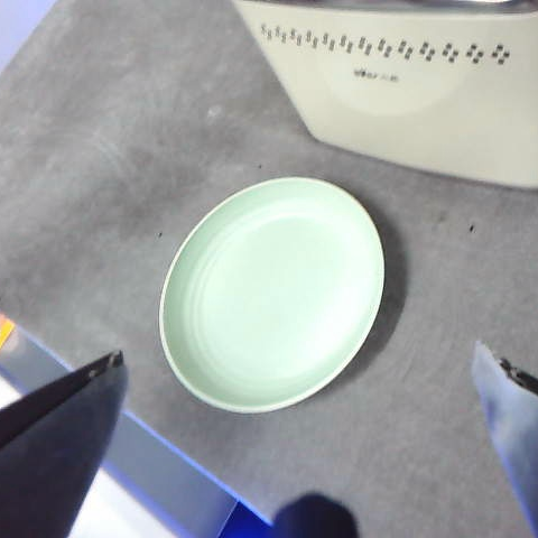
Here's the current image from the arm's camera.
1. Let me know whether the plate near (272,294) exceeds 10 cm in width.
yes
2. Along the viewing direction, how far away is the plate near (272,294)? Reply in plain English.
About 42.4 cm.
